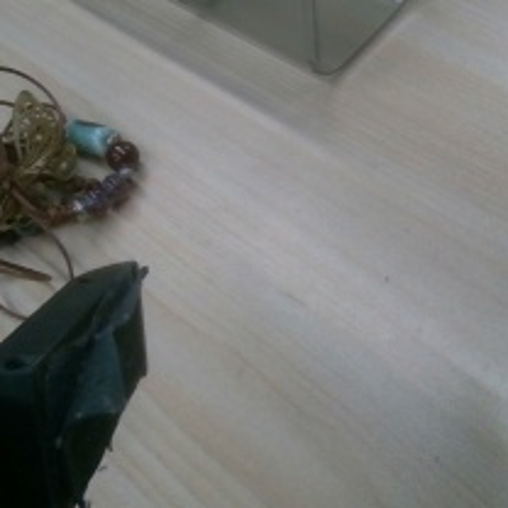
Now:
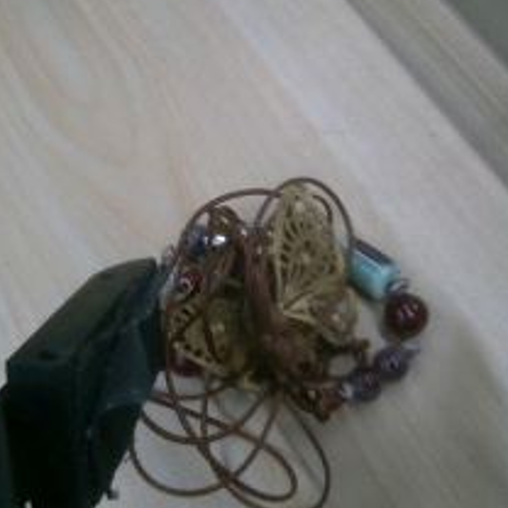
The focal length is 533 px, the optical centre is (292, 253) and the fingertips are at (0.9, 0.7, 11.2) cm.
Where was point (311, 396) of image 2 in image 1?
[51, 215]
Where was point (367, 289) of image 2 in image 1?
[92, 150]
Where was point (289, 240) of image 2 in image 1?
[25, 131]
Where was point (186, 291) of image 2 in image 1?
out of view
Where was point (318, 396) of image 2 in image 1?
[55, 213]
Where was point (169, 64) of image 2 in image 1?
out of view
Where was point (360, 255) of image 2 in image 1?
[78, 127]
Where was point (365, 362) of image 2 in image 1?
[91, 188]
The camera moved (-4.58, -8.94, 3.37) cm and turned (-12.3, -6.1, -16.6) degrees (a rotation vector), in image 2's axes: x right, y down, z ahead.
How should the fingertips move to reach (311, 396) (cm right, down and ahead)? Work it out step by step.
Match in image 1: (51, 215)
Lens distortion: small
Without the rotation = (51, 215) rotated by (12.3, 6.1, 16.6) degrees = (143, 41)
Shift in y = 41 - 396 = -355 px
Pixels from centre = 41 - 253 = -212 px
Depth = (focal length * move down - pixels from centre * move ahead) / shift = (533 * (-8.94) - (-212) * 3.37) / (-355) = (-4765.02 - (-714.44)) / (-355) = -4050.58 / (-355) = 11.4 cm
Right of the camera = (x - centre x) * depth / focal length = (311 - 292) * 11.4 / 533 = 0.4 cm
Down from the camera = (y - centre y) * depth / focal length = (396 - 253) * 11.4 / 533 = 3.1 cm
From the fingertips = (right, down, depth) - fingertips = (0.4, 3.1, 11.4) - (0.9, 0.7, 11.2) = (-0.5, 2.4, 0.2) cm
Would the fingertips close on that exact spot? no
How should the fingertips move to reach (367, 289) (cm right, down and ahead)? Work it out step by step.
Match in image 1: (92, 150)
Lens distortion: small
Without the rotation = (92, 150) rotated by (12.3, 6.1, 16.6) degrees = (197, -18)
Shift in y = -18 - 289 = -307 px
Pixels from centre = -18 - 253 = -271 px
Depth = (focal length * move down - pixels from centre * move ahead) / shift = (533 * (-8.94) - (-271) * 3.37) / (-307) = (-4765.02 - (-913.27)) / (-307) = -3851.75 / (-307) = 12.5 cm
Right of the camera = (x - centre x) * depth / focal length = (367 - 292) * 12.5 / 533 = 1.8 cm
Down from the camera = (y - centre y) * depth / focal length = (289 - 253) * 12.5 / 533 = 0.8 cm
From the fingertips = (right, down, depth) - fingertips = (1.8, 0.8, 12.5) - (0.9, 0.7, 11.2) = (0.9, 0.1, 1.3) cm
Would the fingertips close on that exact spot? maybe
